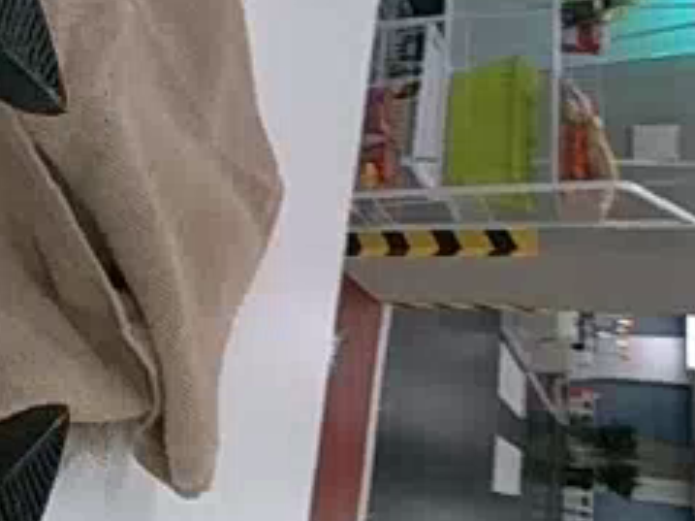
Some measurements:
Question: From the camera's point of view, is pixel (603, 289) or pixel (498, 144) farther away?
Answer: pixel (603, 289)

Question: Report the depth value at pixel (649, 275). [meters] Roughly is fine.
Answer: 2.3 m

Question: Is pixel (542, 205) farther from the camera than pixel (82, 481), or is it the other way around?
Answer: pixel (542, 205)

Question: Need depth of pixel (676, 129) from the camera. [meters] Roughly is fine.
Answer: 2.1 m

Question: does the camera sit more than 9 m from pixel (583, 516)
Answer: yes

